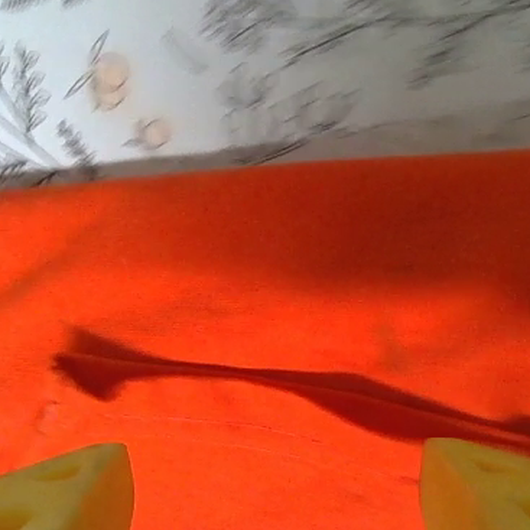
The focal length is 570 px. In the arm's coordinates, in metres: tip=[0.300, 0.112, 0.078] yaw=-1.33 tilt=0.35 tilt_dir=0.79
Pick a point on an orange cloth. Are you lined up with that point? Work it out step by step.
Orange cloth: pixel (270, 328)
Going straight down, the gripper lands at: (310, 367)
Offset right in the image ≈ -0.010 m
Offset up in the image ≈ 0.010 m
Image right, in the arm's axes = (cos(yaw), sin(yaw)) = (cos(-1.33), sin(-1.33)) = (0.238, -0.971)
Image up, in the arm's axes = (-sin(yaw), cos(yaw)) = (0.971, 0.238)
Move = offset right × image right + offset up × image up = -0.010 × (0.238, -0.971) + 0.010 × (0.971, 0.238) = (0.007, 0.012) m
Target = tip + move = (0.300, 0.112) + (0.007, 0.012) = (0.307, 0.124) m
Distance to move = √(0.007² + 0.012²) = 0.014 m
Lined up (within 0.02 m)? 0.014 < 0.02, so yes
